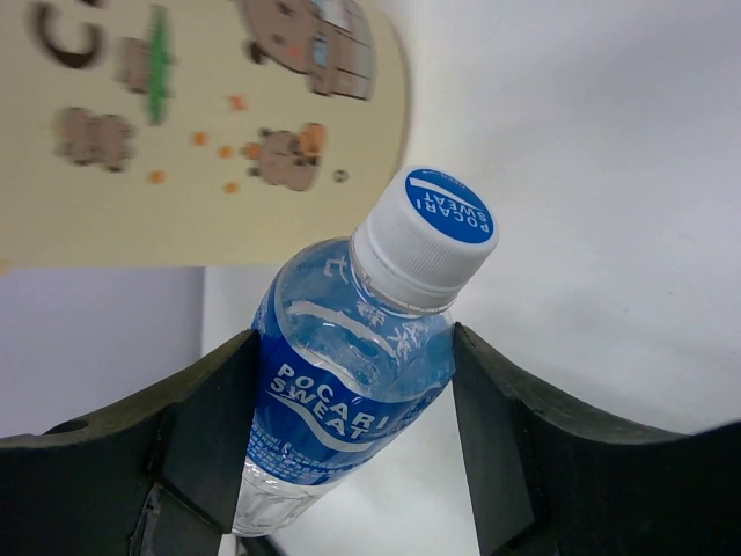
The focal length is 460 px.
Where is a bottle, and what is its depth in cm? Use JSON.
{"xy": [353, 323], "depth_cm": 12.4}
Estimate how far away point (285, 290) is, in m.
0.134
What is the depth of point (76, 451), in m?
0.057
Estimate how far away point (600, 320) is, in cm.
20.4
